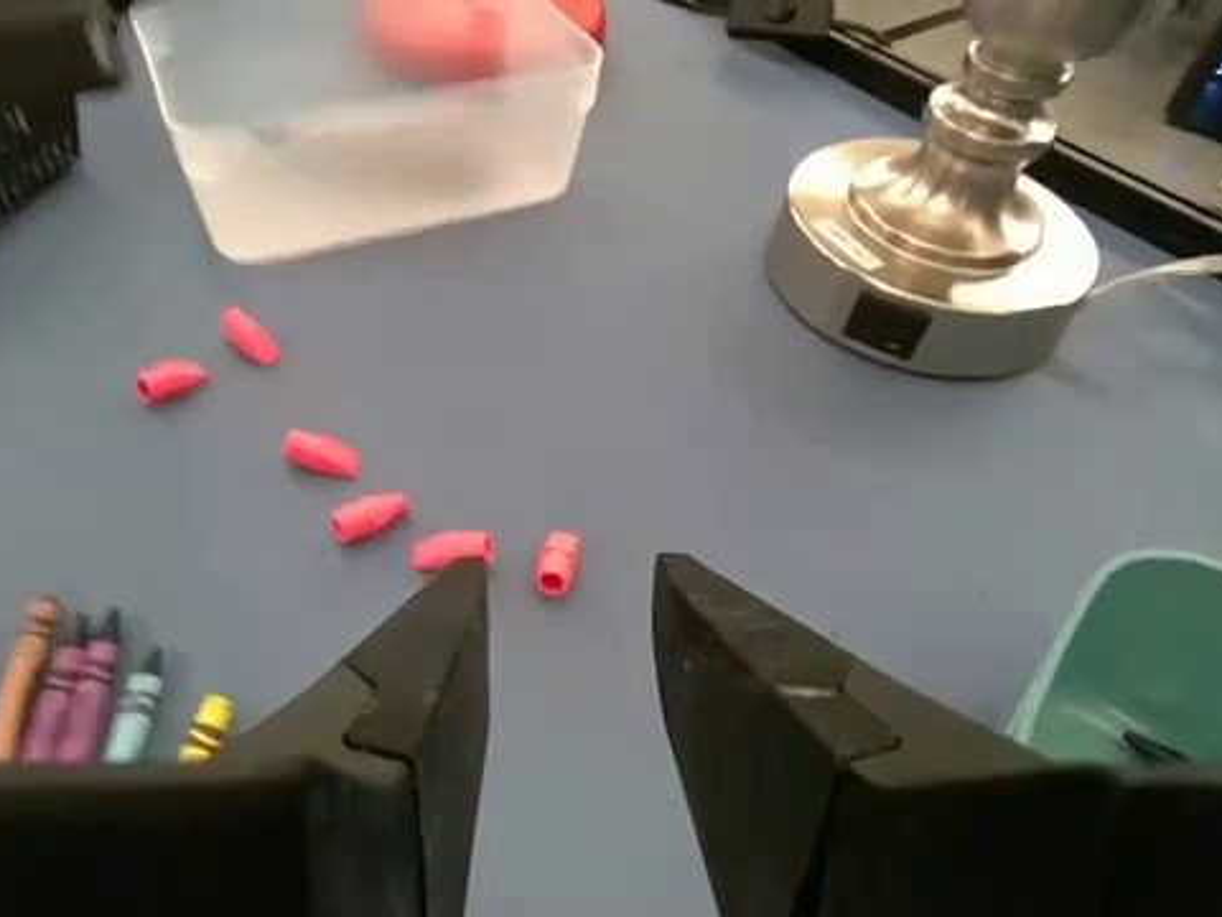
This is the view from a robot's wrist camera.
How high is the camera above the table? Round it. 22 cm
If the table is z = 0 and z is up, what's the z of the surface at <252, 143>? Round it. 6 cm
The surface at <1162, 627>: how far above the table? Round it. 4 cm
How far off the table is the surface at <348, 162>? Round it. 4 cm
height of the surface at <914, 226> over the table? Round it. 4 cm
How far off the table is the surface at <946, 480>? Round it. 0 cm
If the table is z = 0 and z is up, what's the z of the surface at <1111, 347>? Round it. 0 cm
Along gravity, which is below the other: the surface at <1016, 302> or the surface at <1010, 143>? The surface at <1016, 302>
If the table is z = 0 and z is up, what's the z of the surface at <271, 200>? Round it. 3 cm
